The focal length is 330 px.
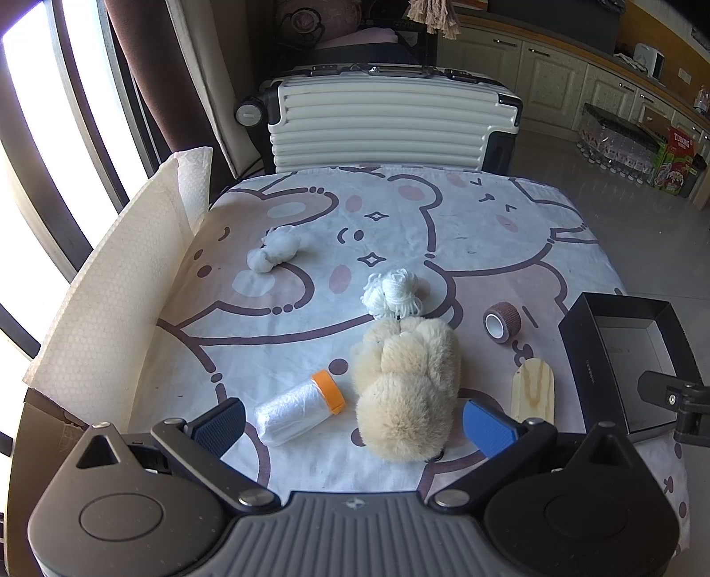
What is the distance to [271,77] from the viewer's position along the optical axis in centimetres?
52.4

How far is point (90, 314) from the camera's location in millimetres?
275

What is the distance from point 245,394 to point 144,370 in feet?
0.53

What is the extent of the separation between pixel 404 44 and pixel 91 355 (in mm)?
1195

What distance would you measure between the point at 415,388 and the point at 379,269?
0.22 m

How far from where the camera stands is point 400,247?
46.2 centimetres

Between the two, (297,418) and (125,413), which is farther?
(125,413)

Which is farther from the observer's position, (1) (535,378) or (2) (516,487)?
(1) (535,378)

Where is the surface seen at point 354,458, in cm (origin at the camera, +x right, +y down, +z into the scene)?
(0.1, 12.9, 30.3)

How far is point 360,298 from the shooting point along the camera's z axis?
0.41 meters

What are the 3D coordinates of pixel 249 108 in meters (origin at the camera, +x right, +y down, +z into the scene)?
(-0.188, -0.387, 0.482)

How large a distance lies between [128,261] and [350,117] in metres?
0.44

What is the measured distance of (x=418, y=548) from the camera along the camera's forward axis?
0.05 metres

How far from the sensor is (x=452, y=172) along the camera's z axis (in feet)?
1.88

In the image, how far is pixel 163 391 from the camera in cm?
35.4

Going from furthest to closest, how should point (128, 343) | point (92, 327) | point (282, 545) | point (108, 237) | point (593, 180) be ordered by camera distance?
point (593, 180) > point (128, 343) > point (108, 237) > point (92, 327) > point (282, 545)

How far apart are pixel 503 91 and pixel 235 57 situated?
53.1 centimetres

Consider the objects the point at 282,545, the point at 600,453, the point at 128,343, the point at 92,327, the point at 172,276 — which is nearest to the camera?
the point at 282,545

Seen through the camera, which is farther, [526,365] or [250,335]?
[250,335]

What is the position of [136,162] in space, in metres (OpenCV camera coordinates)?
(-0.421, -0.315, 0.482)

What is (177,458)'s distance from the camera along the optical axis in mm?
72

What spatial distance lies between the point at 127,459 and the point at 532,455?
4.21 inches

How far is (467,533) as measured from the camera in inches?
1.97
